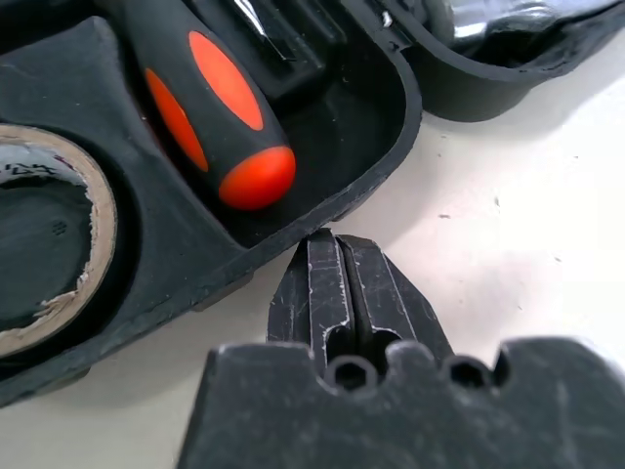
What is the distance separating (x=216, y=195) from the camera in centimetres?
11.0

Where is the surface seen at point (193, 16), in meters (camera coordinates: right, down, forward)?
(-0.035, -0.064, 0.114)

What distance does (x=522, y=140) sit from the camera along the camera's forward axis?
143 mm

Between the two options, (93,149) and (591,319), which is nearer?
(93,149)

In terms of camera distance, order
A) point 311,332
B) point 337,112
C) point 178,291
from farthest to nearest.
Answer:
1. point 337,112
2. point 178,291
3. point 311,332

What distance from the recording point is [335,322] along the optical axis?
0.210 feet

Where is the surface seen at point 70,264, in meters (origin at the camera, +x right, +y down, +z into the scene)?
(-0.061, 0.008, 0.098)

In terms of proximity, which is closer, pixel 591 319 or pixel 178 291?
pixel 178 291

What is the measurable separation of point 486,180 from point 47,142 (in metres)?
0.133

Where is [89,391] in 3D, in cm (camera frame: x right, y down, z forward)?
(-5.9, 4.3, 10.3)

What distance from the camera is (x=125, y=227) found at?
94 mm

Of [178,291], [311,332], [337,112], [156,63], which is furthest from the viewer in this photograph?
[337,112]

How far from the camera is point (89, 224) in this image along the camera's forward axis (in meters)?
0.101

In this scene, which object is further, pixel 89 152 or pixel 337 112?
pixel 337 112

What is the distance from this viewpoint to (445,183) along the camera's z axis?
13.4cm

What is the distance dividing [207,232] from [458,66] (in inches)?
3.37

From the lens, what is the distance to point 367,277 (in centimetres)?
7.5

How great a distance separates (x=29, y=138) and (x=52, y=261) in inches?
1.21

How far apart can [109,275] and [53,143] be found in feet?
0.121

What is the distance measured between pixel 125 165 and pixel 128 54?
0.036 m

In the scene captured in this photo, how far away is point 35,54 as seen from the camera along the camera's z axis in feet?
0.359

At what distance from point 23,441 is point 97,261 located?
0.179ft

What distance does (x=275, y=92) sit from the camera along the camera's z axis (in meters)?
0.121
